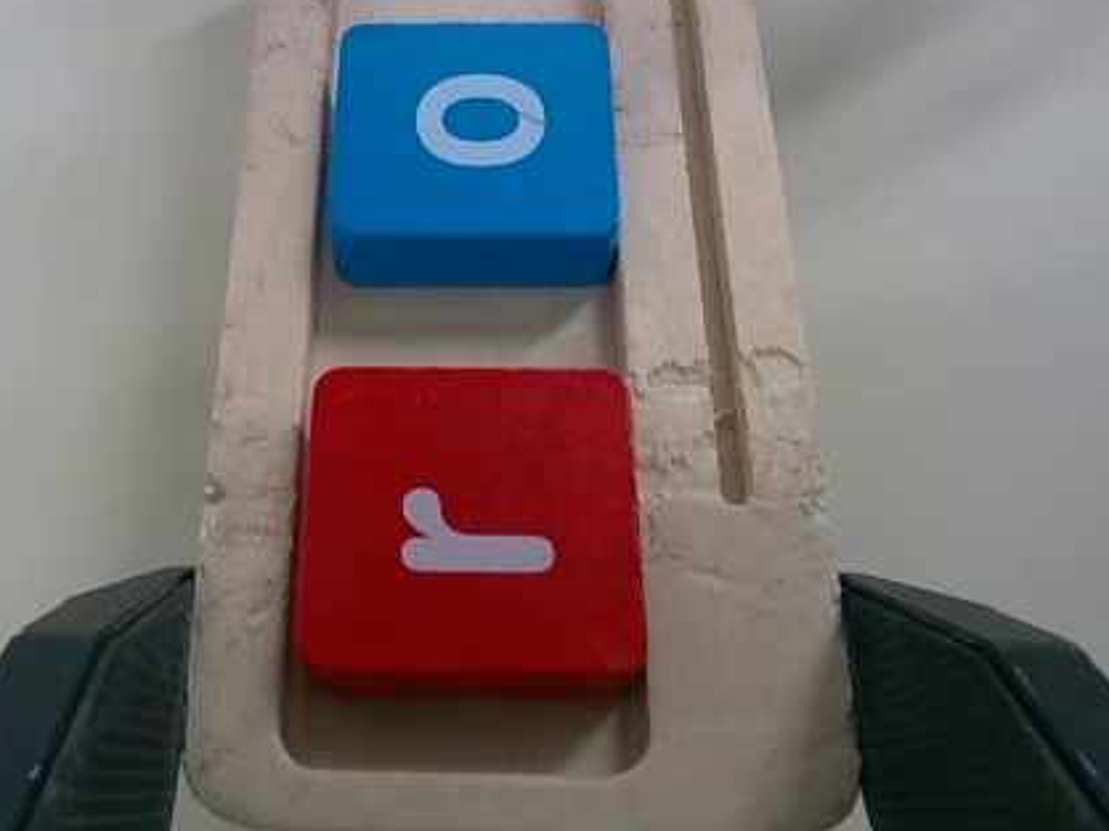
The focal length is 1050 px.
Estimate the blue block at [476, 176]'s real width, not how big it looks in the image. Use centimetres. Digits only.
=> 3.0
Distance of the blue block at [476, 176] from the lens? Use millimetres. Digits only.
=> 111
